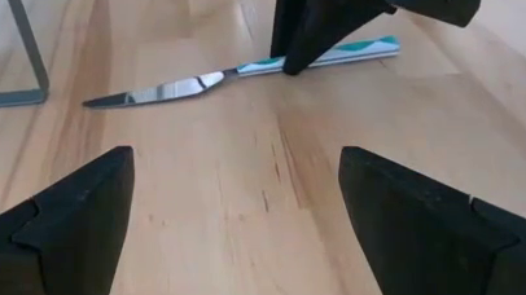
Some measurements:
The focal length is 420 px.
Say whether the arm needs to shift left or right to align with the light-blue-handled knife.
Right.
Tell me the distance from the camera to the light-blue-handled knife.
12.1 in.
